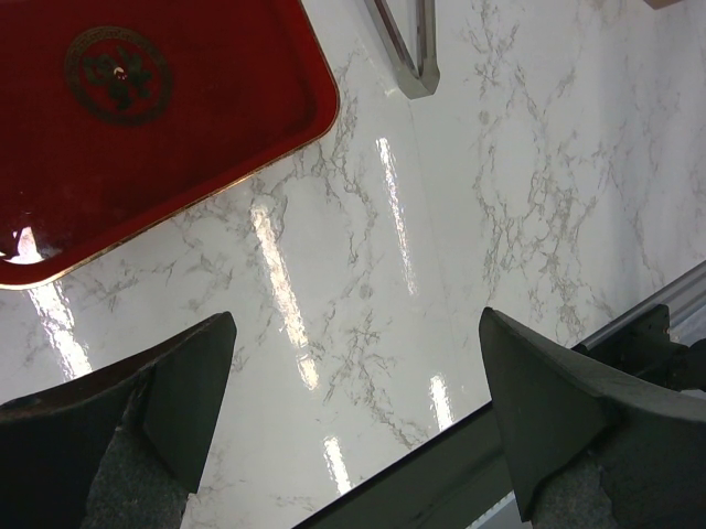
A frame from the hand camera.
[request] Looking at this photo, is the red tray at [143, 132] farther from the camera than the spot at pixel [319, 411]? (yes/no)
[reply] No.
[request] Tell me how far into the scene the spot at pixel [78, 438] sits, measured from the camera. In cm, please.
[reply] 6.8
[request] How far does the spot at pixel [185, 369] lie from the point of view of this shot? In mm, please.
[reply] 108
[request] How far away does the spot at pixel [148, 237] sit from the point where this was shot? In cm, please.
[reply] 27.1
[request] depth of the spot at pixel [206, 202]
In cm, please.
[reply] 28.6
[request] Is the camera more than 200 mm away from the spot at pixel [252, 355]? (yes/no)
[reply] Yes.
